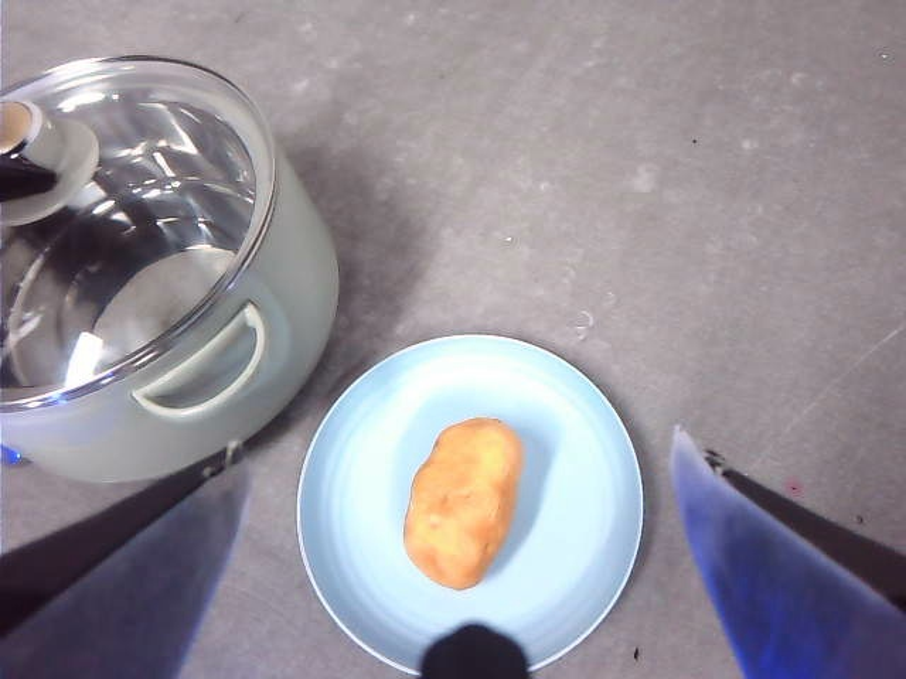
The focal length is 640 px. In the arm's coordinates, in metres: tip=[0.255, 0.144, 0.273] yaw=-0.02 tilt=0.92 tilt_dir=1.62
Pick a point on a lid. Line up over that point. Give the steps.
Lid: pixel (136, 159)
Going straight down, the gripper lands at: (497, 629)
Error right in the image: about -0.239 m
Error up in the image: about 0.282 m
Image right, in the arm's axes = (cos(yaw), sin(yaw)) = (cos(-0.02), sin(-0.02)) = (1.000, -0.020)
Image up, in the arm's axes = (-sin(yaw), cos(yaw)) = (0.020, 1.000)
Move = error right * image right + error up * image up = -0.239 * (1.000, -0.020) + 0.282 * (0.020, 1.000) = (-0.233, 0.287) m
New position = tip + move = (0.255, 0.144) + (-0.233, 0.287) = (0.022, 0.431) m
Length of the move = sqrt((-0.233)^2 + 0.287^2) = 0.370 m
Already lined up (within 0.02 m)? 0.370 >= 0.02, so no
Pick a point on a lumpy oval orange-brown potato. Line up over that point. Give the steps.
Lumpy oval orange-brown potato: pixel (467, 481)
Going straight down, the gripper lands at: (497, 629)
Error right in the image: about -0.013 m
Error up in the image: about 0.064 m
Image right, in the arm's axes = (cos(yaw), sin(yaw)) = (cos(-0.02), sin(-0.02)) = (1.000, -0.020)
Image up, in the arm's axes = (-sin(yaw), cos(yaw)) = (0.020, 1.000)
Move = error right * image right + error up * image up = -0.013 * (1.000, -0.020) + 0.064 * (0.020, 1.000) = (-0.012, 0.064) m
New position = tip + move = (0.255, 0.144) + (-0.012, 0.064) = (0.243, 0.208) m
Length of the move = sqrt((-0.012)^2 + 0.064^2) = 0.065 m
Already lined up (within 0.02 m)? 0.065 >= 0.02, so no
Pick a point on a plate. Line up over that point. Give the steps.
Plate: pixel (558, 573)
Going straight down, the gripper lands at: (497, 629)
Error right in the image: about 0.035 m
Error up in the image: about 0.029 m
Image right, in the arm's axes = (cos(yaw), sin(yaw)) = (cos(-0.02), sin(-0.02)) = (1.000, -0.020)
Image up, in the arm's axes = (-sin(yaw), cos(yaw)) = (0.020, 1.000)
Move = error right * image right + error up * image up = 0.035 * (1.000, -0.020) + 0.029 * (0.020, 1.000) = (0.036, 0.028) m
New position = tip + move = (0.255, 0.144) + (0.036, 0.028) = (0.291, 0.172) m
Length of the move = sqrt(0.036^2 + 0.028^2) = 0.046 m
Already lined up (within 0.02 m)? 0.046 >= 0.02, so no
